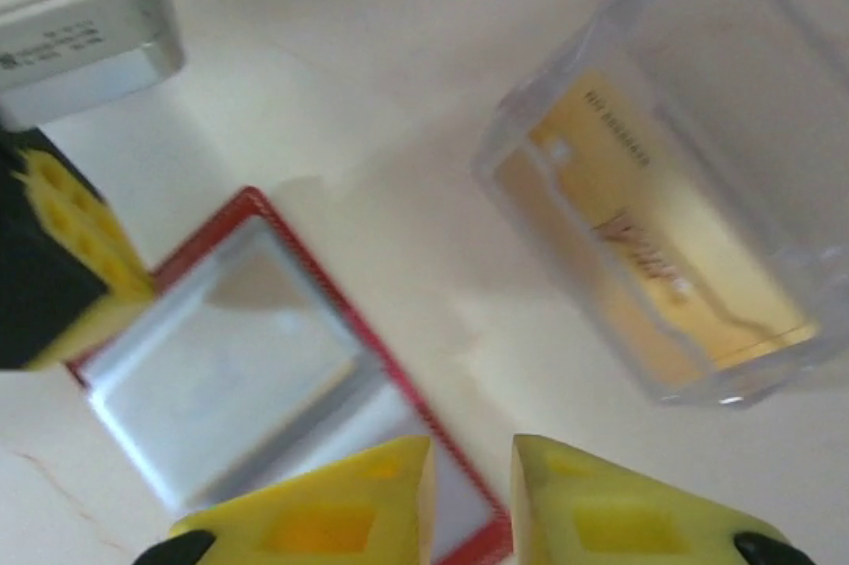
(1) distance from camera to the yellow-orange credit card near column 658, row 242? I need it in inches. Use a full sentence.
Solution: Measured from the camera, the yellow-orange credit card near column 658, row 242 is 6.7 inches away.
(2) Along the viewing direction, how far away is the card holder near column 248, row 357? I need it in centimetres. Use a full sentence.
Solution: The card holder near column 248, row 357 lies at roughly 21.4 centimetres from the camera.
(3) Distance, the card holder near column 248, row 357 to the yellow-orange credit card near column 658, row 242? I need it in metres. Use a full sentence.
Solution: The distance of the card holder near column 248, row 357 from the yellow-orange credit card near column 658, row 242 is about 0.142 metres.
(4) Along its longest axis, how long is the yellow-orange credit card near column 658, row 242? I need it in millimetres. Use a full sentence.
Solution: The overall length of the yellow-orange credit card near column 658, row 242 works out to 88 millimetres.
